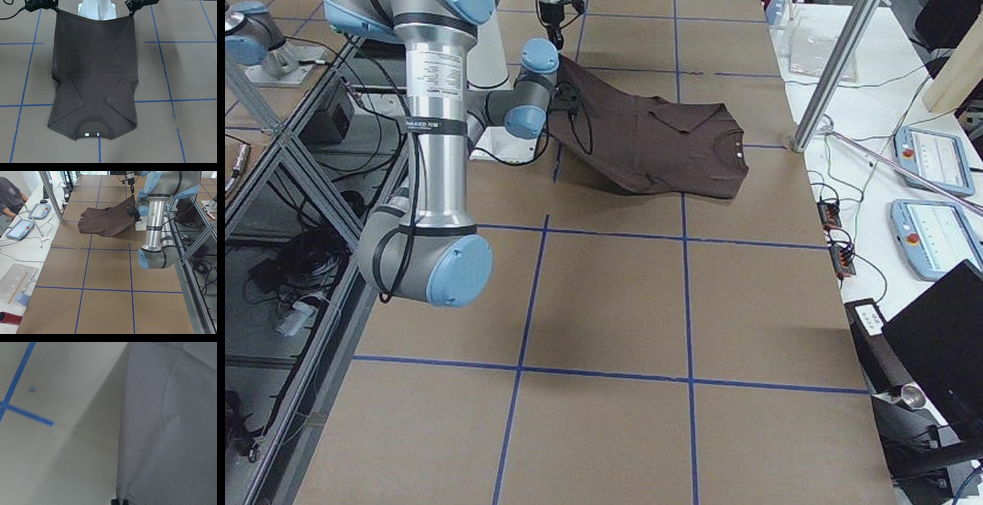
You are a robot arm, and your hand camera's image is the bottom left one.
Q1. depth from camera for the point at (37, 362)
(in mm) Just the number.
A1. 288

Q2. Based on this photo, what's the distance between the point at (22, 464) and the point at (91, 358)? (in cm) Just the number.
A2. 23.7

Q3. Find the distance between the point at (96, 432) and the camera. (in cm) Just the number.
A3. 30.3

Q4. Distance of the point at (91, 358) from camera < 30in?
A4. yes

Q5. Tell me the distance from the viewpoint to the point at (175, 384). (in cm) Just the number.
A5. 29.8

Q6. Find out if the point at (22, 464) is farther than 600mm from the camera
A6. no

